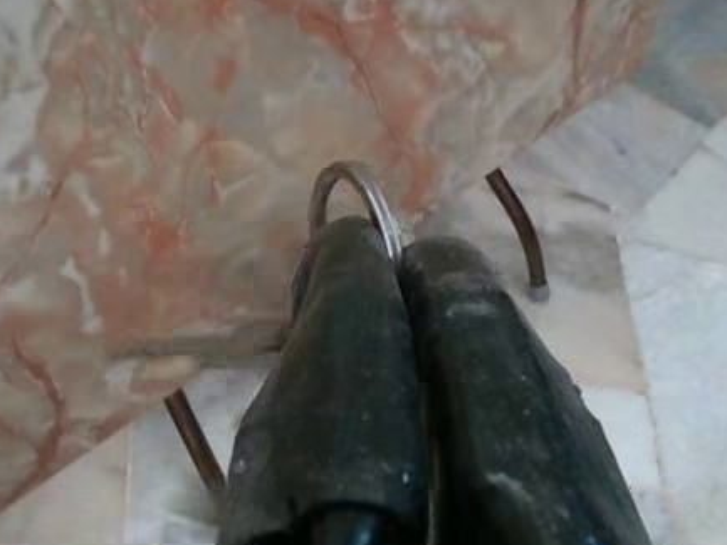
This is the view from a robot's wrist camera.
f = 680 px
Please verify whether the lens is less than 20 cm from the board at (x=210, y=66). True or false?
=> false
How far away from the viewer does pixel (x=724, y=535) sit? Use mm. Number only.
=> 730
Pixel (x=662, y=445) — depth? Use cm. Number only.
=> 78.5
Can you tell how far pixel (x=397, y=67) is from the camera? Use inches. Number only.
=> 20.3
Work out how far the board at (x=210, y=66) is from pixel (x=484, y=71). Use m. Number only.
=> 0.276
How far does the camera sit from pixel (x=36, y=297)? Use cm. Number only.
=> 43.1
